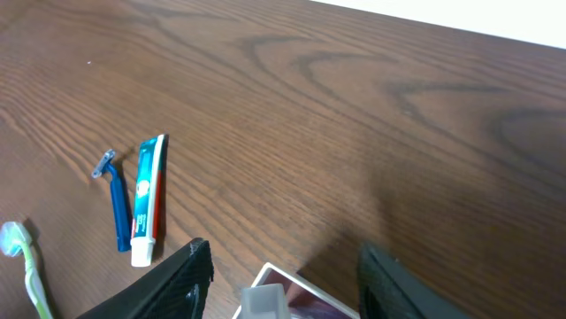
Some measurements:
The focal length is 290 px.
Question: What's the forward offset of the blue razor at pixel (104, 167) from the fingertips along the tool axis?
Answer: 21.7 centimeters

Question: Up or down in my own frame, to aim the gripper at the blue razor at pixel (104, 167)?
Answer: Down

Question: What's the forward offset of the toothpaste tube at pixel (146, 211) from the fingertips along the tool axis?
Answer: 16.1 centimeters

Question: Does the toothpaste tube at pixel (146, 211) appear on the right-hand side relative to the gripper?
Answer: No

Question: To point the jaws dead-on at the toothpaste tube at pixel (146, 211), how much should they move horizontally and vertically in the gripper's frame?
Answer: Left by 13.3 centimeters; down by 9.3 centimeters

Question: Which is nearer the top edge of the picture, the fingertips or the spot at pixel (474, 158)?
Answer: The spot at pixel (474, 158)

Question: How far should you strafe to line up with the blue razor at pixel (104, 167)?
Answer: Left by 20.1 centimeters

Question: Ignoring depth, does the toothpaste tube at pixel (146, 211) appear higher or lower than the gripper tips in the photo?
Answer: Higher

